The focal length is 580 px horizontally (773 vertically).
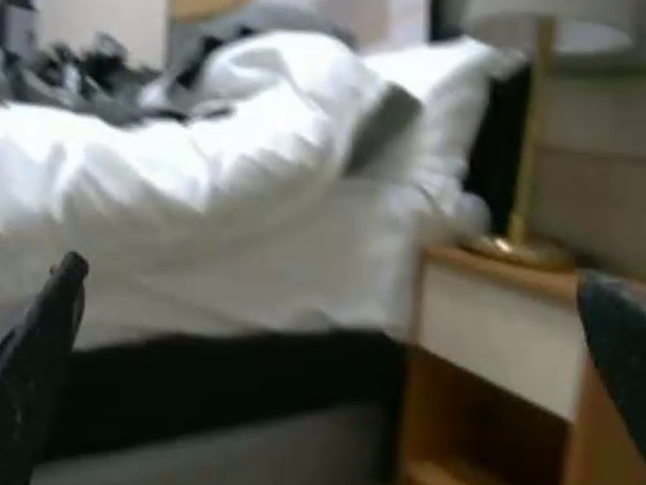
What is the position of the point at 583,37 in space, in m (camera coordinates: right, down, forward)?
(0.513, -0.302, 1.197)

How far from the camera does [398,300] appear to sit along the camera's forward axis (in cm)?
114.8

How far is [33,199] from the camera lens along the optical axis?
669mm

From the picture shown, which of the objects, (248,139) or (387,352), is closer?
(248,139)

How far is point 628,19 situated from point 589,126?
204mm

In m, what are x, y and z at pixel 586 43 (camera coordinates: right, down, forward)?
(0.518, -0.293, 1.197)

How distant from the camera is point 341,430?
3.839 feet

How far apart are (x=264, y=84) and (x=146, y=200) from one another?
1.267 feet

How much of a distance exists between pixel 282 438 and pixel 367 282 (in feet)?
0.882

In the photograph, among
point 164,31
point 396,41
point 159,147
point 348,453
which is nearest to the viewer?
point 159,147

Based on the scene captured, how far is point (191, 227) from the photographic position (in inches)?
31.65

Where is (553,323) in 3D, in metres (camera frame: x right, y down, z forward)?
(0.376, 0.102, 0.964)

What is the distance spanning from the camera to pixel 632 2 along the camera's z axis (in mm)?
1102

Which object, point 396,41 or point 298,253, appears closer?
point 298,253

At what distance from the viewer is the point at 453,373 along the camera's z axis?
130.2 centimetres

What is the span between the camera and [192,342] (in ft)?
2.905

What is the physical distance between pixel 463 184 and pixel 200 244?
793 mm

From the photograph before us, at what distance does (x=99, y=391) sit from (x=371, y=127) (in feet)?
2.189

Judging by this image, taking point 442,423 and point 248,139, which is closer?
point 248,139

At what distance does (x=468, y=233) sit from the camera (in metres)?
1.264

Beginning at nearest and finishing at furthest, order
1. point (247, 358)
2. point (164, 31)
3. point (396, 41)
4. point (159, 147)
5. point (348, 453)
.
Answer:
point (159, 147) < point (247, 358) < point (348, 453) < point (396, 41) < point (164, 31)

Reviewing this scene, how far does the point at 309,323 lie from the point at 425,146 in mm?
435

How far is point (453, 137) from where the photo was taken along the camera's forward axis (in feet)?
4.221
